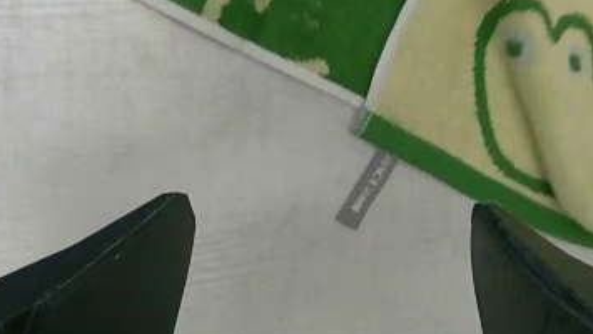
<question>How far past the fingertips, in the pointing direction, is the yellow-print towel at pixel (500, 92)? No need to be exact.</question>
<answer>~17 cm</answer>
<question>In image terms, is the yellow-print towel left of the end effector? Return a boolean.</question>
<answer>false</answer>
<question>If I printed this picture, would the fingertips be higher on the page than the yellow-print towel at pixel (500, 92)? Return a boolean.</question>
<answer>false</answer>
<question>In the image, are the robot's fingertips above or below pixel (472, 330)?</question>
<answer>above</answer>
